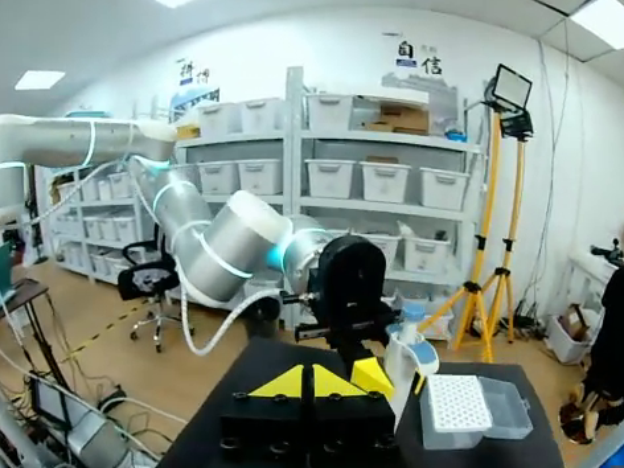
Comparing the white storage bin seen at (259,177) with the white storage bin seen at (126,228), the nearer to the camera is the white storage bin seen at (259,177).
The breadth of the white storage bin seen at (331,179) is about 243 millimeters.
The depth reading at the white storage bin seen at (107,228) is 2233 millimeters.
